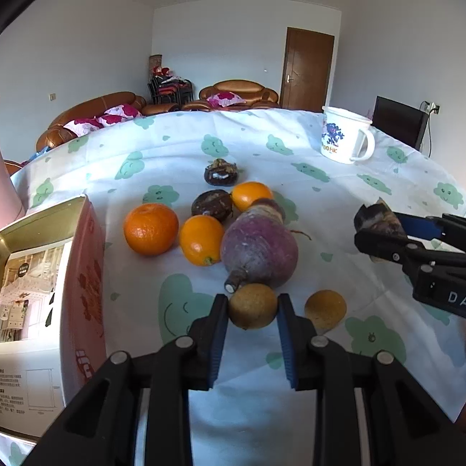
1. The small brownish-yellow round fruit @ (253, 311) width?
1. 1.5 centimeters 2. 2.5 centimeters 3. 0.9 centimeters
2
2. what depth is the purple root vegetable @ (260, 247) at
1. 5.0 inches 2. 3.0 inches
1
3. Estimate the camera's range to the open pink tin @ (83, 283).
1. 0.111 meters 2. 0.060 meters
1
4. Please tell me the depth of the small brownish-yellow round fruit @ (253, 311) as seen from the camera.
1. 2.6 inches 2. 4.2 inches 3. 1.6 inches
2
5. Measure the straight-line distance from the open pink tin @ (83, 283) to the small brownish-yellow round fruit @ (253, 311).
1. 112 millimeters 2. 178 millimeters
1
